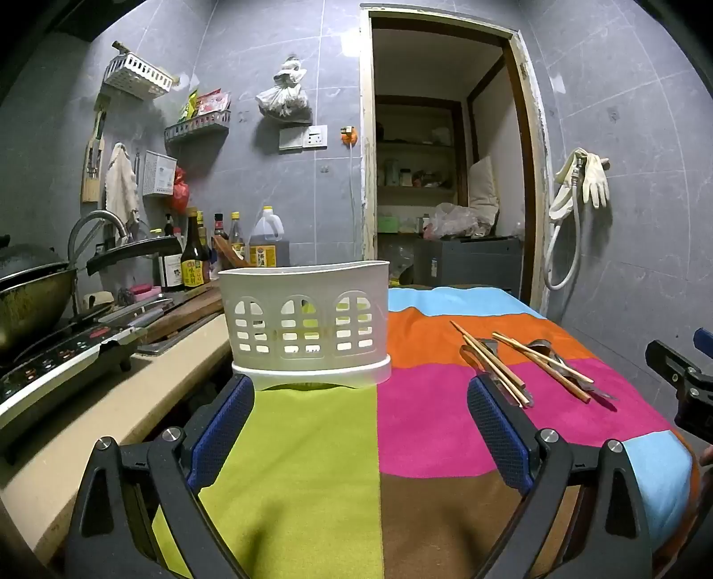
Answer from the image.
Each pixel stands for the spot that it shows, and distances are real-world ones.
| distance from the point at [509, 513] to the point at [264, 514] | 15.3 cm. |
| the point at [414, 87] camera range | 174.8 cm. |
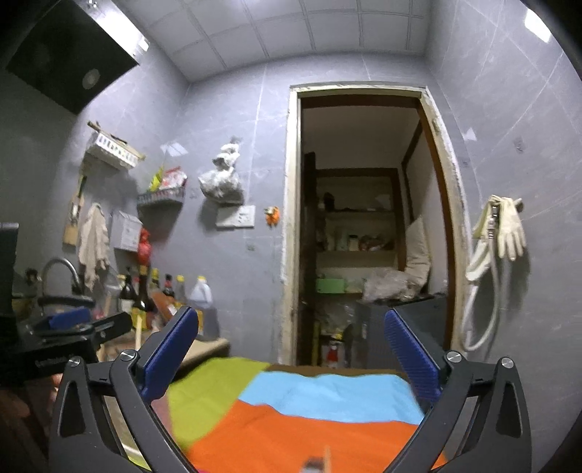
| distance from the point at [378, 116] to the point at [116, 289] | 214.1 cm. |
| the point at [406, 252] camera range | 182.4 cm. |
